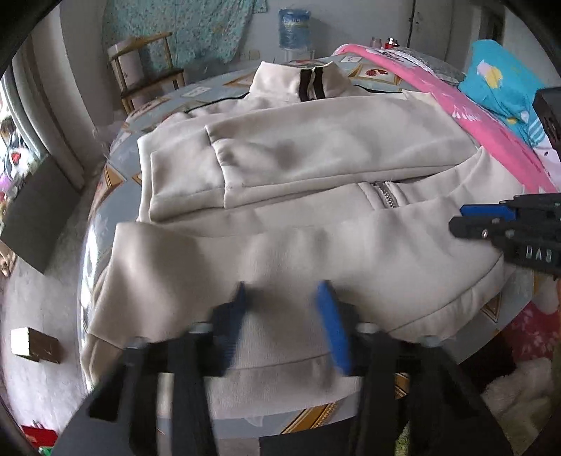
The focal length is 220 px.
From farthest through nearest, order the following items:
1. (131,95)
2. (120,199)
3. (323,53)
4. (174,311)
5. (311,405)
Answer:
(323,53) > (131,95) > (120,199) > (174,311) > (311,405)

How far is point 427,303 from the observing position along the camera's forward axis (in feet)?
0.362

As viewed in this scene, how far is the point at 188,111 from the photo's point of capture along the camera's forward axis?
28.0cm

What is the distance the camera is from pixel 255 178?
0.565 ft

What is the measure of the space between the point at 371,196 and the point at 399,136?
0.461ft

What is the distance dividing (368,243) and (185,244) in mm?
126

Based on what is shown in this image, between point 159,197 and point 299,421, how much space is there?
20.1 cm

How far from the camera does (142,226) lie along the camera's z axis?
13.6cm

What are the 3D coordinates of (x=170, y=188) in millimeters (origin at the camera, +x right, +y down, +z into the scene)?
(-98, -42, 172)

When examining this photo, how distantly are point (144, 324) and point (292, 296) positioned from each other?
0.316 ft

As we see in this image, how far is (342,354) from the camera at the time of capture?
7.3 centimetres

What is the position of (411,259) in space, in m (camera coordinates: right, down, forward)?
(0.089, 0.016, 0.127)

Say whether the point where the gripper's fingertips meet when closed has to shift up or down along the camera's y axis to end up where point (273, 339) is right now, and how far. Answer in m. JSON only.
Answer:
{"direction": "down", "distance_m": 0.021}

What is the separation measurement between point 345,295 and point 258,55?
2075 millimetres

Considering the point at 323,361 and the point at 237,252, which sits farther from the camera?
the point at 237,252

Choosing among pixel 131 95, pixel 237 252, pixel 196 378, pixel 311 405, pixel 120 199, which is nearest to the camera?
pixel 196 378

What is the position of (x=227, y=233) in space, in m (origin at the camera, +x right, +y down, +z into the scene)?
(-0.038, -0.002, 0.154)

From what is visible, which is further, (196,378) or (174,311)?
(174,311)

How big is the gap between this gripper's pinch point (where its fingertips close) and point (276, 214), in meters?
0.058

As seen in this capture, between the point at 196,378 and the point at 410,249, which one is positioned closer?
the point at 196,378

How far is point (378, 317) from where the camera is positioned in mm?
112

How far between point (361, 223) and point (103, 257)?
229 mm

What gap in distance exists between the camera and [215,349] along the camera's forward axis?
2.86 inches

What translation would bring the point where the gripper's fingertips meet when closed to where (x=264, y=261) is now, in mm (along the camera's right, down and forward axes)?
(-9, -19, 3)

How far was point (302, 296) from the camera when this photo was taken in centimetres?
12.0

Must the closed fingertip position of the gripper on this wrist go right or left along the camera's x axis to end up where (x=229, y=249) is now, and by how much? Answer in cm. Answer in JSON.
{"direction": "left", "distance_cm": 3.3}

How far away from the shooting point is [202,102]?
337mm
